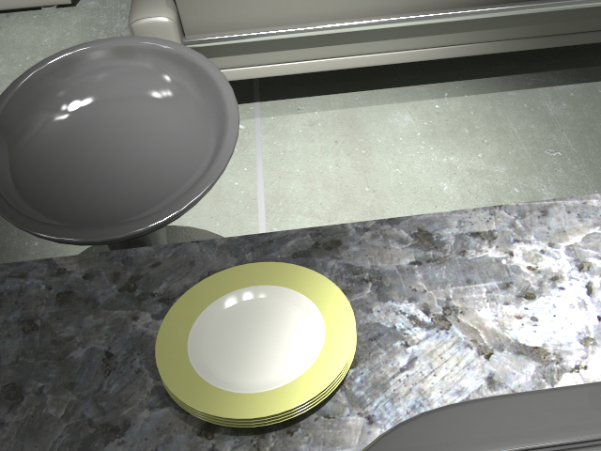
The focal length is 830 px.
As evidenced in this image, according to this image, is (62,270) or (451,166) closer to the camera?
(62,270)

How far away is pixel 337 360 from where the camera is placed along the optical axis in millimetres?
881

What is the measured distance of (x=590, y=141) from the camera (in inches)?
107

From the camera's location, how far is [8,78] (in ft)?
11.0

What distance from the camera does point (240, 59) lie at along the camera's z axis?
2.76m

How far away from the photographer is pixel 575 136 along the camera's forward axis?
275cm

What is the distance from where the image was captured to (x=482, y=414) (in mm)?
844

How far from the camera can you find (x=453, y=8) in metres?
2.62

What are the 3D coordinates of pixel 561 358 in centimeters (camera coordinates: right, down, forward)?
(28, 14, 89)

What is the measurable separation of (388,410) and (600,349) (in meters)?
0.24

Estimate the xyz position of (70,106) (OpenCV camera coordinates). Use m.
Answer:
(-0.43, -0.23, 1.60)

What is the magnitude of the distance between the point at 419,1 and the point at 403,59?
261mm

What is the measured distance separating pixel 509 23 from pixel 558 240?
1.87 m

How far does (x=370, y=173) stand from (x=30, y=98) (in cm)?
135

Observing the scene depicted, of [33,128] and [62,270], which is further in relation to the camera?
[33,128]

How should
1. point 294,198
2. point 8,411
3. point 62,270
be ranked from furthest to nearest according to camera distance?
1. point 294,198
2. point 62,270
3. point 8,411

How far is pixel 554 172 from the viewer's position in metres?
2.62

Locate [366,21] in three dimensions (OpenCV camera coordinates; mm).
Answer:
(210, -649, 2609)

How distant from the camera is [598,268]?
98 centimetres

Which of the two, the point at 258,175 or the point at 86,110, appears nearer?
the point at 86,110

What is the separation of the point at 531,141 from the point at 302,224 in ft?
2.76

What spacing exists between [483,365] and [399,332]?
101 millimetres

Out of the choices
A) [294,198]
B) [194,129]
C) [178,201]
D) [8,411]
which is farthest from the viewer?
[294,198]
